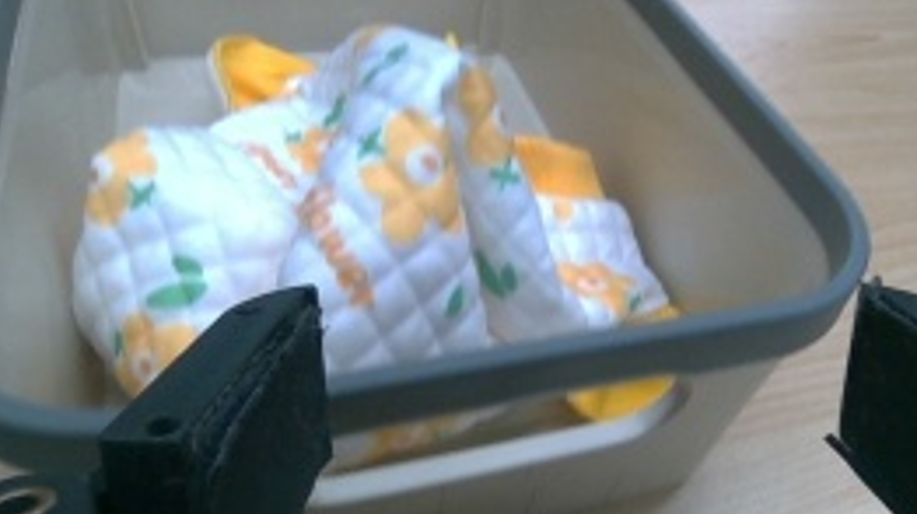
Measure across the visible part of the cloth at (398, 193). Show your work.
Actual size ≈ 15.2 cm
Opposite edges: (87, 226), (592, 174)
Apparent size = √((592 - 87)² + (226 - 174)²) = 508 px
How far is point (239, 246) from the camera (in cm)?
18.6
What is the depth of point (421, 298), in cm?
16.5
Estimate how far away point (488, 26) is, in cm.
36.1
